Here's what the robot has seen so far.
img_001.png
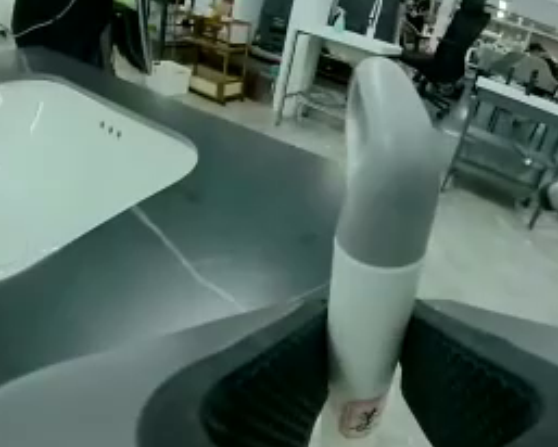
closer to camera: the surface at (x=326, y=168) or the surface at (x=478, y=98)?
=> the surface at (x=326, y=168)
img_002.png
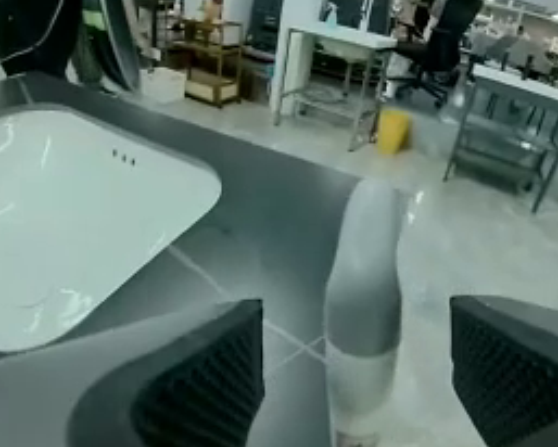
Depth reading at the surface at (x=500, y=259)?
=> 1.40 m
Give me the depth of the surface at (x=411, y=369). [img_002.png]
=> 0.98 m
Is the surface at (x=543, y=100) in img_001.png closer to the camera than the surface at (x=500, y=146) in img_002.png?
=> yes
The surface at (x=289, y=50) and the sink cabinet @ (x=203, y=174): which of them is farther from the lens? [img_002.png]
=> the surface at (x=289, y=50)
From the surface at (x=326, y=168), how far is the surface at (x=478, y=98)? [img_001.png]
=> 1.74 m
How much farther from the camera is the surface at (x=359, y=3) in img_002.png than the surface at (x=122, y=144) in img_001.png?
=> 1.76 m
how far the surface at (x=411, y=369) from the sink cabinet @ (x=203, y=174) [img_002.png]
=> 0.94 m
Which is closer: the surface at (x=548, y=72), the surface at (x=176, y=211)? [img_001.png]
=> the surface at (x=176, y=211)
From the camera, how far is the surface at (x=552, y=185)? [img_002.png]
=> 2.03 m
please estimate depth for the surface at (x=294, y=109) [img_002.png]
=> 2.56 m
